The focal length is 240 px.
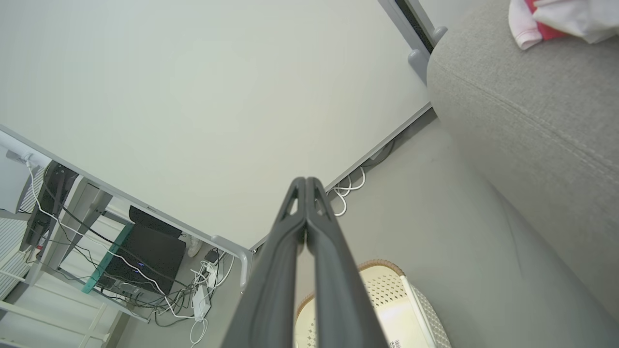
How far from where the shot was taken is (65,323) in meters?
1.829

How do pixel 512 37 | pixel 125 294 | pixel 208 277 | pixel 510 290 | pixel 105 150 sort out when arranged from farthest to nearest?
1. pixel 125 294
2. pixel 208 277
3. pixel 105 150
4. pixel 510 290
5. pixel 512 37

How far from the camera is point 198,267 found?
5.398 ft

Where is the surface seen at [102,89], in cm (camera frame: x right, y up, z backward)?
(-55.4, 22.4, -61.6)

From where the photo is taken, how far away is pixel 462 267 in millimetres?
479

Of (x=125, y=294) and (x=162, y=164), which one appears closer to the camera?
(x=162, y=164)

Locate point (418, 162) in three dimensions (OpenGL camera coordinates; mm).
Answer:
(338, 29, -720)

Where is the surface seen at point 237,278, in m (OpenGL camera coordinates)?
(-0.345, -0.520, -1.152)

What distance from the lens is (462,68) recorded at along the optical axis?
306 millimetres

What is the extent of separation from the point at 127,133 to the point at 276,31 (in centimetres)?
53.1

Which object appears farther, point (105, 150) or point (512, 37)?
point (105, 150)

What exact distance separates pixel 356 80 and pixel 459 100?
0.390 metres

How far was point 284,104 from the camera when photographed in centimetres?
68.2

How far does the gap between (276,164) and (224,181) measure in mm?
196

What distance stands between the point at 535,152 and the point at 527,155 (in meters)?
0.010

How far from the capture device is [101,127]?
67.7 centimetres

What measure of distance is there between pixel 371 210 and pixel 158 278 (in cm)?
169.9

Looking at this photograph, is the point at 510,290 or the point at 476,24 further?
the point at 510,290

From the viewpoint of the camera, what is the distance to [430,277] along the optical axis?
0.514 metres

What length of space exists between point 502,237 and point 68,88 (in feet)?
3.615

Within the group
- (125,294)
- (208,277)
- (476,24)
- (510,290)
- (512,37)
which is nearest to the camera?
(512,37)

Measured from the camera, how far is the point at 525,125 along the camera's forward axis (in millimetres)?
212

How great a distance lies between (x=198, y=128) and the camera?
70.4 centimetres
